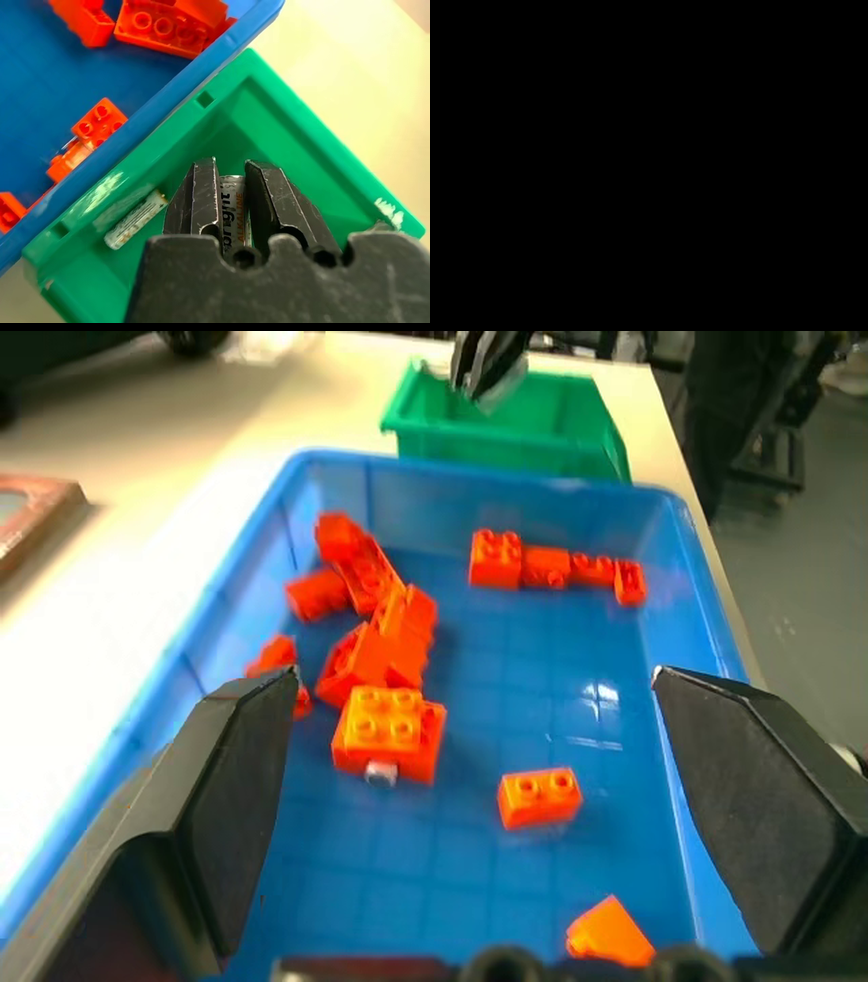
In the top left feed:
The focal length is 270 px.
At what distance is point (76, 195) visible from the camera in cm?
11.9

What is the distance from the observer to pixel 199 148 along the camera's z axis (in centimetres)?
18.1

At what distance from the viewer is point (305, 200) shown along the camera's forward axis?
73 mm

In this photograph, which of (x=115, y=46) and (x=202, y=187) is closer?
(x=202, y=187)

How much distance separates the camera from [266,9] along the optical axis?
0.138 meters

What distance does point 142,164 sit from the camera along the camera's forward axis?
111mm

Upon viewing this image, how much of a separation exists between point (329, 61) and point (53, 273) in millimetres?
225

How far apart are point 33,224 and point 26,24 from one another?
0.153 meters

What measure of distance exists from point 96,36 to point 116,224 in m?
0.126

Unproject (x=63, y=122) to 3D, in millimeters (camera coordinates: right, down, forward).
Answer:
(-102, -27, 180)

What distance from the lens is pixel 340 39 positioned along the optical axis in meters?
0.202

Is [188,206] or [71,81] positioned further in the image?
[71,81]

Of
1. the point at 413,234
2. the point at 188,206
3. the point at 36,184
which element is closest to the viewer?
the point at 188,206

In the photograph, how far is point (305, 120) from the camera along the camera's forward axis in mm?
113

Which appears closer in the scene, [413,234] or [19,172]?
[413,234]

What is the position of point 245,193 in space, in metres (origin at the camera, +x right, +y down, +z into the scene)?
(0.013, 0.013, 0.104)

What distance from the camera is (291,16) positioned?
19.8 centimetres

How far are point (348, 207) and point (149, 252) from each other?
0.108 metres

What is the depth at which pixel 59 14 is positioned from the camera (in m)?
0.174

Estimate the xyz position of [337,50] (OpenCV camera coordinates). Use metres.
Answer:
(0.097, -0.085, 0.201)

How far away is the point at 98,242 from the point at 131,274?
0.101ft

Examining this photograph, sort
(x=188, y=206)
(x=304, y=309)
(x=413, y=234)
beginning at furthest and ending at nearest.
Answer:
(x=413, y=234)
(x=188, y=206)
(x=304, y=309)

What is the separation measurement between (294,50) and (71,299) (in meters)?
0.212
